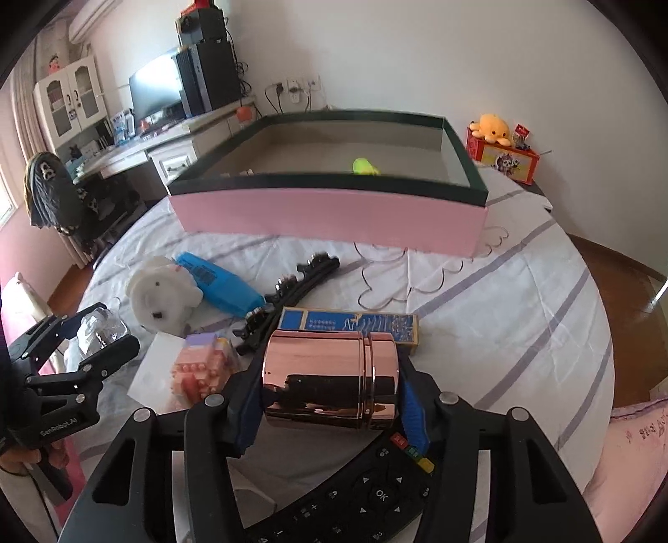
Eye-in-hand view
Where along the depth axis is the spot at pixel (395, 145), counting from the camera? Its depth is about 33.2 centimetres.
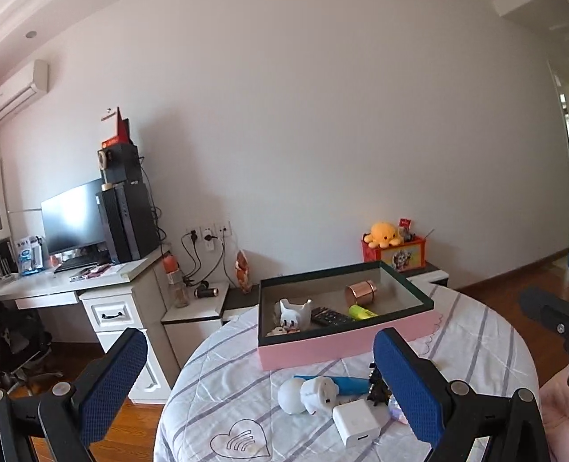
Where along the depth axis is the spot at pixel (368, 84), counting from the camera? Its depth is about 142.6 centimetres.
